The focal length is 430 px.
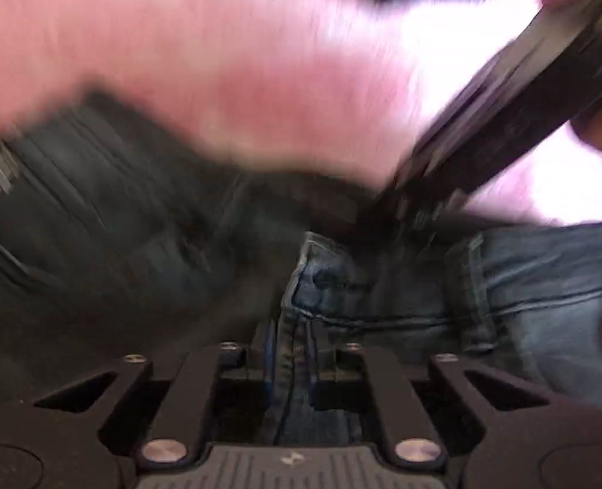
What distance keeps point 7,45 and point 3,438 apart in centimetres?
35.4

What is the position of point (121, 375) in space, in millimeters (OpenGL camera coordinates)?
(-39, -29, -85)

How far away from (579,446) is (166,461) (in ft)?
0.22

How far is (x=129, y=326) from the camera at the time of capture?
0.18 meters

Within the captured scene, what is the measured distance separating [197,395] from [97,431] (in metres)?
0.02

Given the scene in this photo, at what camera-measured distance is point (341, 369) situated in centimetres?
10.5

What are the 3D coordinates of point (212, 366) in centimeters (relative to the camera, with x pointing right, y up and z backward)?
(-2.0, -2.7, -9.2)

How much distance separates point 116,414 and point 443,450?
59 millimetres

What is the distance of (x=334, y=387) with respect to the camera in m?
0.10

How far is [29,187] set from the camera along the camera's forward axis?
0.602 feet

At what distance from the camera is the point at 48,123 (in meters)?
0.20

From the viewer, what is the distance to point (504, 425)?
0.07 meters

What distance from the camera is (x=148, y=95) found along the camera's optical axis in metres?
0.25

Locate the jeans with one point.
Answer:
[550, 292]

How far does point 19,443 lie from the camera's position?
0.06 meters
